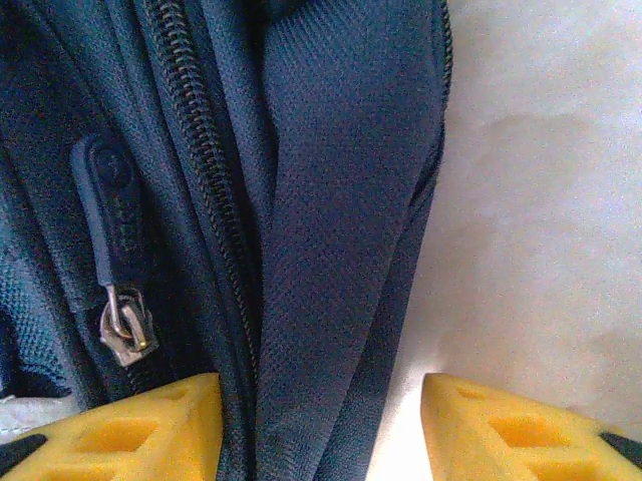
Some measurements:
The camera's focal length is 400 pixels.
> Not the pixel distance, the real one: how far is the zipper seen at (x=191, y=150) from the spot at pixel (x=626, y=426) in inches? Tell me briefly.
roughly 4.2 inches
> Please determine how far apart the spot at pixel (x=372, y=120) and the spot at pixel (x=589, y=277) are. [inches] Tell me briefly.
I'd say 2.2 inches.
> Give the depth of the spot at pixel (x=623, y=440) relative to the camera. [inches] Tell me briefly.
About 2.5 inches from the camera.
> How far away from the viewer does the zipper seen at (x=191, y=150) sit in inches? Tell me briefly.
Approximately 3.3 inches.
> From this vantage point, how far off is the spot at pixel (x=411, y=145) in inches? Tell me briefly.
About 2.9 inches from the camera.
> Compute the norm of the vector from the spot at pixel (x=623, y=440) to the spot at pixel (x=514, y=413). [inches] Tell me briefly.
Straight line: 0.6 inches.
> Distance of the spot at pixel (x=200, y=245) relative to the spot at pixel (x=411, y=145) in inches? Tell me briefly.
I'd say 2.0 inches.
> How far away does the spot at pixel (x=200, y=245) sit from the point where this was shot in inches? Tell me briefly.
About 3.5 inches from the camera.
